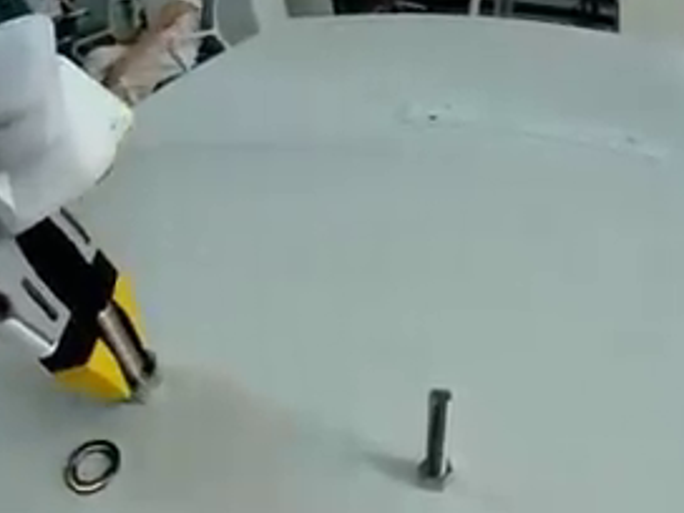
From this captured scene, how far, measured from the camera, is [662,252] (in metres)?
0.354

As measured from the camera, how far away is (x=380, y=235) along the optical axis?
400mm

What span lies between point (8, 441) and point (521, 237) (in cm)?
38.4

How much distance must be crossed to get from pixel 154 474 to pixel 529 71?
0.695 m

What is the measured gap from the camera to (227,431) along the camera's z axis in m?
0.270

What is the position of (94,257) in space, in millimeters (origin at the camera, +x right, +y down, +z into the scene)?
(-136, -3, 273)

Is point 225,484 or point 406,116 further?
point 406,116

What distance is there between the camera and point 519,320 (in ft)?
1.030

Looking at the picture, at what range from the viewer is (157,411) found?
286 millimetres

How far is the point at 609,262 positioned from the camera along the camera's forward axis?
35.1 centimetres

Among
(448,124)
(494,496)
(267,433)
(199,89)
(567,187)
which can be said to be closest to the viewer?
(494,496)

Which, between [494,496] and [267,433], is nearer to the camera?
[494,496]

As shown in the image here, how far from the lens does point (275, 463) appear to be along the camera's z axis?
0.250m

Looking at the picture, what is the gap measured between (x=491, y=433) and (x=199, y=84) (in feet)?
2.470

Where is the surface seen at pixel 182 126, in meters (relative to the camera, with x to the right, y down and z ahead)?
(-0.201, -0.176, 0.667)

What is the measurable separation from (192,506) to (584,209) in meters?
0.362

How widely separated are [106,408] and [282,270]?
0.514 feet

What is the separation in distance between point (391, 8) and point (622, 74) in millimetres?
4190

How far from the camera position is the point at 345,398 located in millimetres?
280

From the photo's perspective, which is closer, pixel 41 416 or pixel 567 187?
pixel 41 416

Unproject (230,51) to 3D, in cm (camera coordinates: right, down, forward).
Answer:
(-20.3, -41.8, 99.8)

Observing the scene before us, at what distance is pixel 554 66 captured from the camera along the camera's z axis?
0.714 m

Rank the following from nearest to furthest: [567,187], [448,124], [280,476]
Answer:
1. [280,476]
2. [567,187]
3. [448,124]
